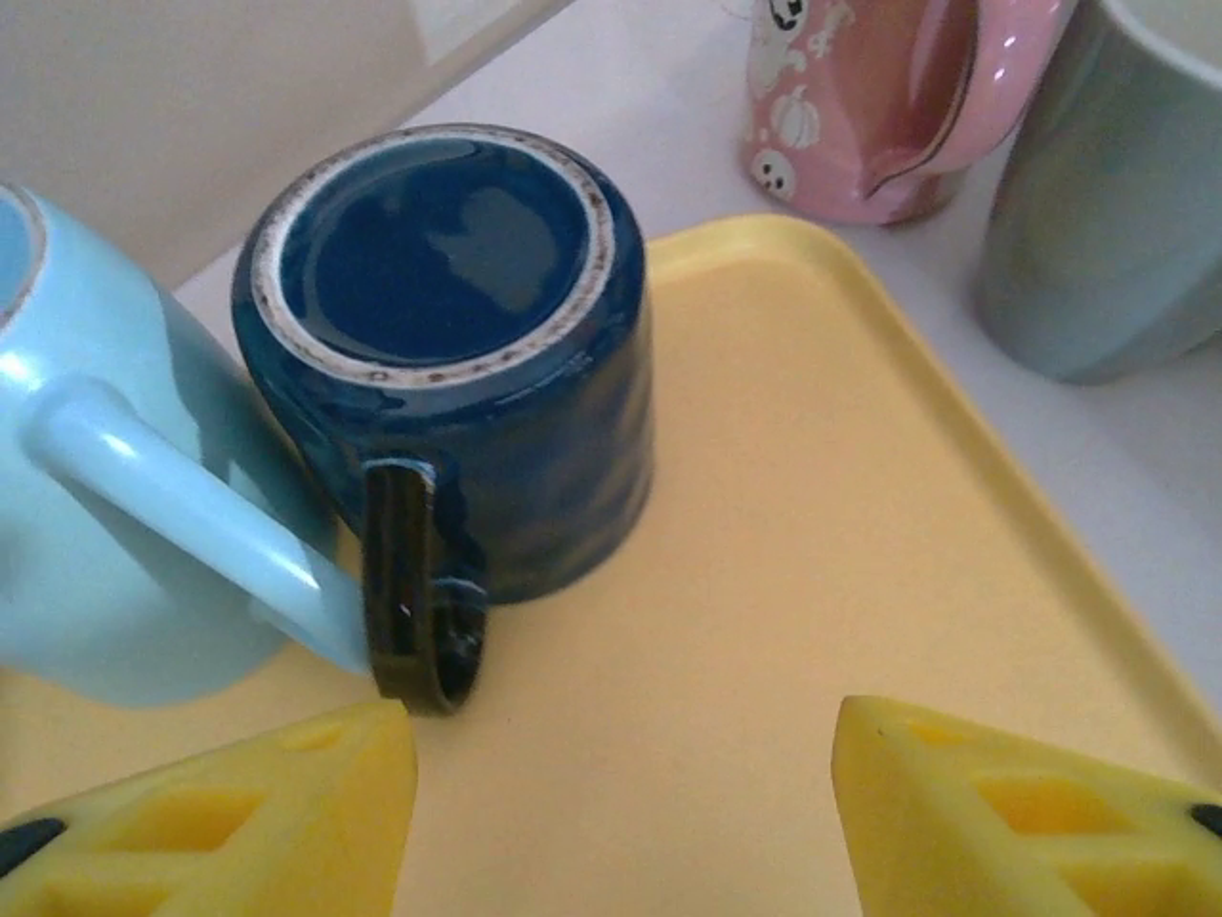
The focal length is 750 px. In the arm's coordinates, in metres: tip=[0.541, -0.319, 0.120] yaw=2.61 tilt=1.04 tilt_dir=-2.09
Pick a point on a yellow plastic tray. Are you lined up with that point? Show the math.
Yellow plastic tray: pixel (842, 539)
Going straight down, the gripper lands at: (632, 835)
Offset right in the picture ~ 0.057 m
Offset up in the picture ~ 0.072 m
Picture right, in the arm's axes = (cos(yaw), sin(yaw)) = (cos(2.61), sin(2.61)) = (-0.862, 0.507)
Picture up, in the arm's axes = (-sin(yaw), cos(yaw)) = (-0.507, -0.862)
Move = offset right * picture right + offset up * picture up = 0.057 * (-0.862, 0.507) + 0.072 * (-0.507, -0.862) = (-0.086, -0.033) m
Goal = tip + move = (0.541, -0.319) + (-0.086, -0.033) = (0.455, -0.352) m
Distance to move = sqrt((-0.086)**2 + (-0.033)**2) = 0.092 m
Lined up (within 0.02 m)? 0.092 >= 0.02, so no
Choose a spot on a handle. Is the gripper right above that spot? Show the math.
Handle: pixel (83, 430)
Going straight down, the gripper lands at: (632, 835)
Offset right in the picture ~ -0.087 m
Offset up in the picture ~ 0.047 m
Picture right, in the arm's axes = (cos(yaw), sin(yaw)) = (cos(2.61), sin(2.61)) = (-0.862, 0.507)
Picture up, in the arm's axes = (-sin(yaw), cos(yaw)) = (-0.507, -0.862)
Move = offset right * picture right + offset up * picture up = -0.087 * (-0.862, 0.507) + 0.047 * (-0.507, -0.862) = (0.051, -0.085) m
Goal = tip + move = (0.541, -0.319) + (0.051, -0.085) = (0.592, -0.404) m
Distance to move = sqrt(0.051**2 + (-0.085)**2) = 0.099 m
Lined up (within 0.02 m)? 0.099 >= 0.02, so no
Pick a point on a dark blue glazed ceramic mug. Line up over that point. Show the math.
Dark blue glazed ceramic mug: pixel (443, 310)
Going straight down, the gripper lands at: (632, 835)
Offset right in the picture ~ -0.034 m
Offset up in the picture ~ 0.080 m
Picture right, in the arm's axes = (cos(yaw), sin(yaw)) = (cos(2.61), sin(2.61)) = (-0.862, 0.507)
Picture up, in the arm's axes = (-sin(yaw), cos(yaw)) = (-0.507, -0.862)
Move = offset right * picture right + offset up * picture up = -0.034 * (-0.862, 0.507) + 0.080 * (-0.507, -0.862) = (-0.011, -0.086) m
Goal = tip + move = (0.541, -0.319) + (-0.011, -0.086) = (0.530, -0.405) m
Distance to move = sqrt((-0.011)**2 + (-0.086)**2) = 0.087 m
Lined up before moving (within 0.02 m)? 0.087 >= 0.02, so no
